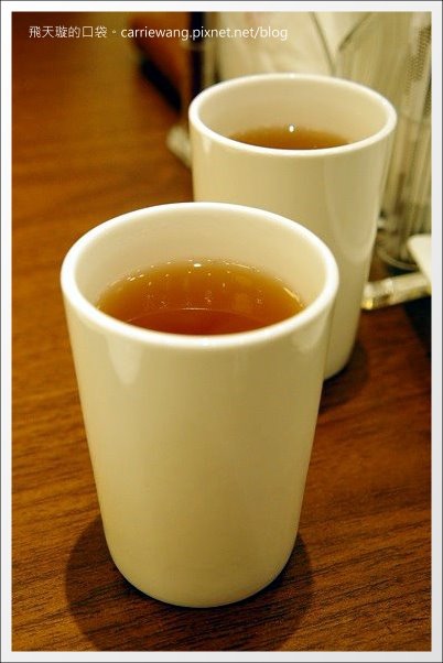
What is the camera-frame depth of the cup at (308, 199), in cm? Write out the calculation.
Edge pixels: (325, 77), (325, 379)
Physical span across the line of sight ≈ 11.9 cm
Span in pixels = 379 - 77 = 302 px
Focal length ≈ 890 px
Depth = focal length · physical span / span in pixels = 890 · 11.9 / 302 = 35.1 cm
